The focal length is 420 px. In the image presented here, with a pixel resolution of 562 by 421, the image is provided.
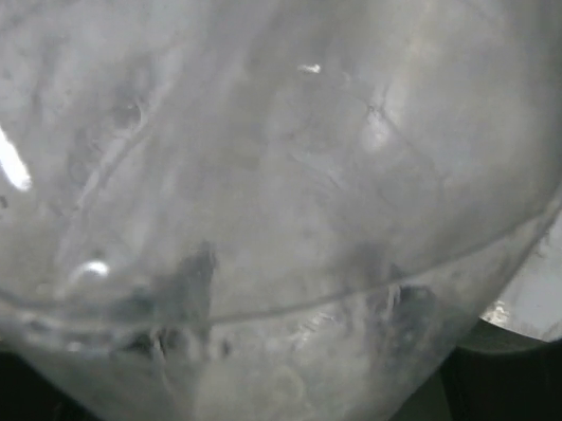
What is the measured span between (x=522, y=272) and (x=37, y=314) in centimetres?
36.0

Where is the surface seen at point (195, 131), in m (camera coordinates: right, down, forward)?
(-0.067, -0.062, 0.329)

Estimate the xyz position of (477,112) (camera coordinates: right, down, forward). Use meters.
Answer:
(0.129, -0.064, 0.263)

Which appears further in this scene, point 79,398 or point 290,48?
point 290,48

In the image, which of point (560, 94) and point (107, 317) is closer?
point (107, 317)

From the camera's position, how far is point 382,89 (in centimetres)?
28.2

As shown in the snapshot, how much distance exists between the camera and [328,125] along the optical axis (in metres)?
0.295

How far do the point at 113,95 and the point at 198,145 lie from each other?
8.9 cm

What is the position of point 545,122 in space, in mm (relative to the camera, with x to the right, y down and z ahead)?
(170, -57, 254)

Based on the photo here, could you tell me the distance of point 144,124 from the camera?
341 mm

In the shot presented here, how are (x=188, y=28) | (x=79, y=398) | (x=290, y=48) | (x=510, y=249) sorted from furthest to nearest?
(x=188, y=28), (x=290, y=48), (x=510, y=249), (x=79, y=398)

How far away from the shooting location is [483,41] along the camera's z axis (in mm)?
268

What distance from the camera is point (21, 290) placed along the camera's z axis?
34.9 cm

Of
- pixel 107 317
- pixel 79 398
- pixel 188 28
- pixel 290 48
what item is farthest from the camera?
pixel 188 28

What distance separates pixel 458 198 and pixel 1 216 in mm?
362

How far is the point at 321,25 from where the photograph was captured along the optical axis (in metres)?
0.299

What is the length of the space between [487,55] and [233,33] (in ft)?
0.611

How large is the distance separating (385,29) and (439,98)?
0.064 meters

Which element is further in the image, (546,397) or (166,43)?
(166,43)

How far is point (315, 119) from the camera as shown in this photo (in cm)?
29.7

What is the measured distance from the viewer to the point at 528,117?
25.7 cm

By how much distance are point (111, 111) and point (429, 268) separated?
27.8cm

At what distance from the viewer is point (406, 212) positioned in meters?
0.266
